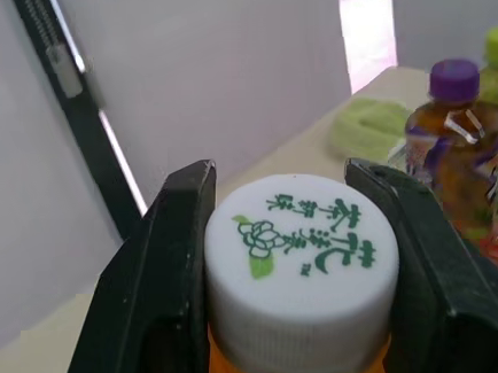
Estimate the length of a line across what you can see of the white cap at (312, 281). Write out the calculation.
Physical span ~ 2.8 cm
Endpoints: (208, 281), (395, 281)
Span in the image = 395 - 208 = 187 px
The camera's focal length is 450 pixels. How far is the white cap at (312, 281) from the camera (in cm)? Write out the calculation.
Distance = focal length * physical span / span in the image = 450 * 2.8 / 187 = 6.7 cm
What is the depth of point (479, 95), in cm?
31.3
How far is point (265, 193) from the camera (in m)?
0.082
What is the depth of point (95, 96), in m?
0.737
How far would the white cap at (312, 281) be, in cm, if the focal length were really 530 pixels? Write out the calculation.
Distance = focal length * physical span / span in the image = 530 * 2.8 / 187 = 7.9 cm
